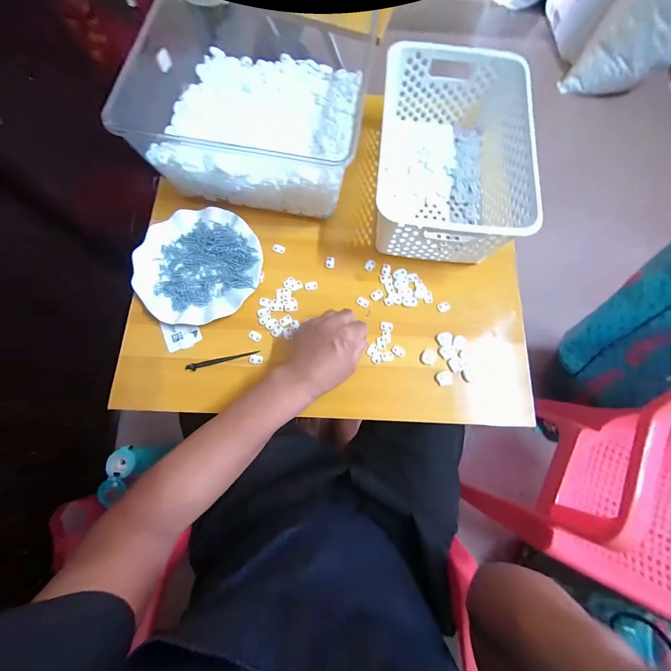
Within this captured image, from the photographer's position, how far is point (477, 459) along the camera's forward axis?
1.017m

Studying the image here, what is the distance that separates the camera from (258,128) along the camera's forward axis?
18.40 inches

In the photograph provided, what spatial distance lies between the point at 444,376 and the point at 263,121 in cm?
49.4

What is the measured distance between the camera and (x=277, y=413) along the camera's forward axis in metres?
0.332

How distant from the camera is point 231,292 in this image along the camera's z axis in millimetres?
436

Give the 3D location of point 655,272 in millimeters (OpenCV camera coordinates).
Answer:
(560, -110, 507)

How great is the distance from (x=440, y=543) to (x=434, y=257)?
416 millimetres

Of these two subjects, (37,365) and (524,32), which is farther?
(524,32)

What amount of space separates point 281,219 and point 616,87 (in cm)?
164.5

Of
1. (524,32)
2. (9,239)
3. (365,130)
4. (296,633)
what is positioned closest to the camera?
(296,633)

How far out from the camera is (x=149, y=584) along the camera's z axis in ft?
0.832

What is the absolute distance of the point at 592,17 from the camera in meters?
1.125

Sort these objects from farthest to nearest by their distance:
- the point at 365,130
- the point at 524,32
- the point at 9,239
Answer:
the point at 524,32 > the point at 9,239 > the point at 365,130

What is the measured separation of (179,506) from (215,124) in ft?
1.723

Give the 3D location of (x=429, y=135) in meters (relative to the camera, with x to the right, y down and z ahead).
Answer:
(0.169, -0.357, 0.518)

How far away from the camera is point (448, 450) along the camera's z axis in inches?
18.85

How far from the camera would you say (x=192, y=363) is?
1.347 feet

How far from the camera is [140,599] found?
241 millimetres

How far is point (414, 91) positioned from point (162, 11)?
37.6cm

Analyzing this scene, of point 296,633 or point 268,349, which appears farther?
point 268,349

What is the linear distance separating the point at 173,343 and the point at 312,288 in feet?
0.720

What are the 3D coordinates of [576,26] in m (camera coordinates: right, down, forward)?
(0.980, -1.257, 1.181)

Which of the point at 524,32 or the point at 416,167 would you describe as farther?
the point at 524,32
